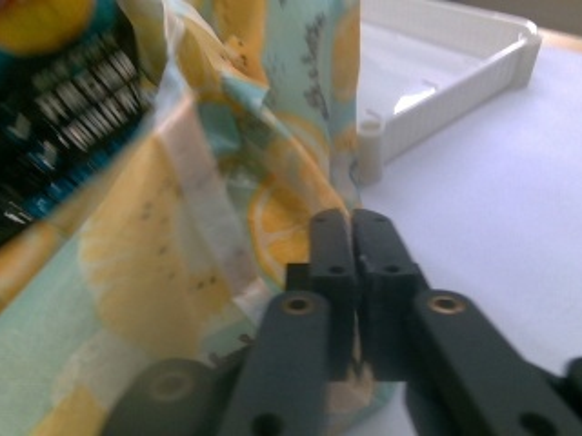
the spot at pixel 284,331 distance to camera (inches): 2.5
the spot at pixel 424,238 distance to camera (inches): 8.4
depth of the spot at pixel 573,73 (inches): 11.9
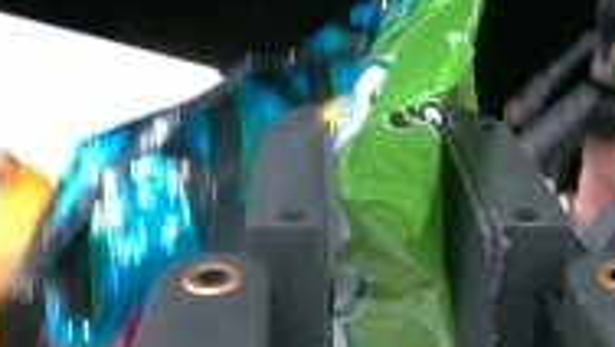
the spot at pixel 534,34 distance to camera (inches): 48.4
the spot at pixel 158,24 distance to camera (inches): 56.0
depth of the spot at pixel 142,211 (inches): 5.0
